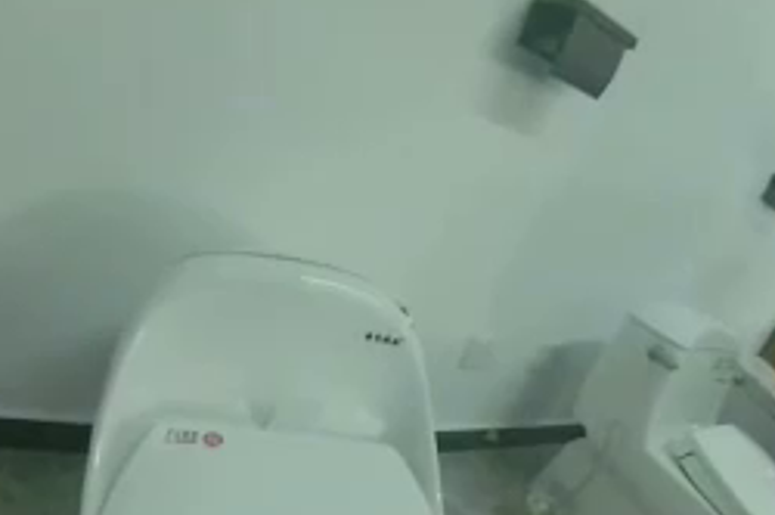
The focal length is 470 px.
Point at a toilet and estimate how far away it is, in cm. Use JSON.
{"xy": [261, 445], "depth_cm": 51.3}
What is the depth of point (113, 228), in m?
0.696
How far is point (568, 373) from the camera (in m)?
1.294
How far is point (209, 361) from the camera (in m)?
0.538
